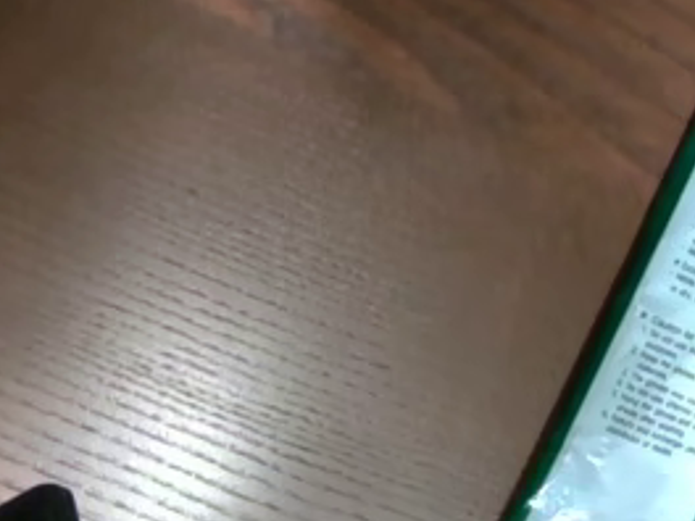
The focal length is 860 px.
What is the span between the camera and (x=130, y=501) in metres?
0.27

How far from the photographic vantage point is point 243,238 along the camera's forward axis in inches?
9.97

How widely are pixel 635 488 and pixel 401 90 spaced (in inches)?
5.44

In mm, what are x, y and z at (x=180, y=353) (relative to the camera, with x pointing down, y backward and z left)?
(27, -259, 48)

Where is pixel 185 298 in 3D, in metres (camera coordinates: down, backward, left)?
(0.011, -0.257, 0.046)

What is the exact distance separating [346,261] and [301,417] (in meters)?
0.05

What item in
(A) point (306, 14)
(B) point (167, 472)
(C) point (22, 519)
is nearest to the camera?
(C) point (22, 519)

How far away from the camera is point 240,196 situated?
0.824 ft

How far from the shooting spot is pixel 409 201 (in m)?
0.25

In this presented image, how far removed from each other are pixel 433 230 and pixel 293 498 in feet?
0.30

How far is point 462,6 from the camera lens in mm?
241

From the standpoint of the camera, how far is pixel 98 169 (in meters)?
0.25

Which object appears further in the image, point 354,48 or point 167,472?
point 167,472

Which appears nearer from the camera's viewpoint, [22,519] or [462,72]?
[22,519]

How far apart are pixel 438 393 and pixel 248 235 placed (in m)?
0.07

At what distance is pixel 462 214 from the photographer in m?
0.25

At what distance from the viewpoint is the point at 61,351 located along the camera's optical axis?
26.0 centimetres

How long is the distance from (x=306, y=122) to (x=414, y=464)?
4.26 inches

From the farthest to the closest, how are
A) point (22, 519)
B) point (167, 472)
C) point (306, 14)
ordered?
point (167, 472) → point (306, 14) → point (22, 519)

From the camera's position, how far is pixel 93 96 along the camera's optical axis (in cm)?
24.7

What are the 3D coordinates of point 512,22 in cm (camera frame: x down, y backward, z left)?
(-6.9, -24.1, -4.8)

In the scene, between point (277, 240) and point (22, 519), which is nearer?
point (22, 519)

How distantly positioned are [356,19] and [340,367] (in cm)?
10.2
